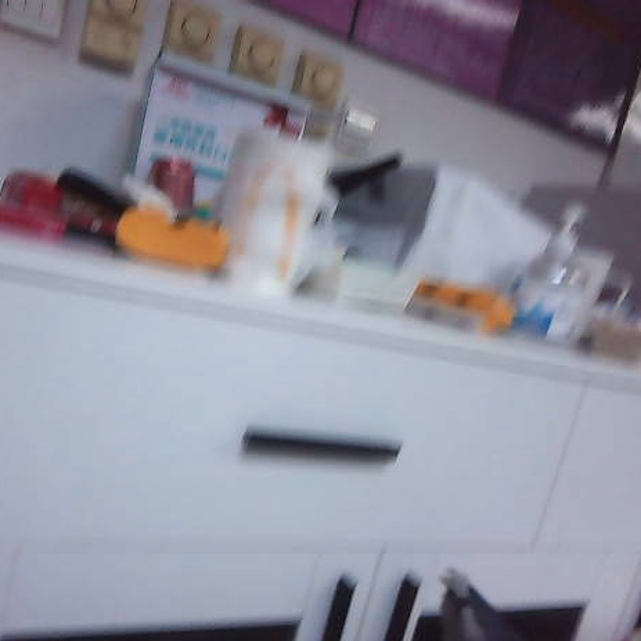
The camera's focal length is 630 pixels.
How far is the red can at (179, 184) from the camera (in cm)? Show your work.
Physical span ≈ 5.5 cm
Opposite edges: (154, 184), (194, 184)
Apparent span = 194 − 154 = 40 px
Distance = focal length × physical span / apparent span = 630 × 5.5 / 40 = 86.6 cm
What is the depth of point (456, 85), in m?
1.185
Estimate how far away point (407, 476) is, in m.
0.583
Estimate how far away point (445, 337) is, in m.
0.565
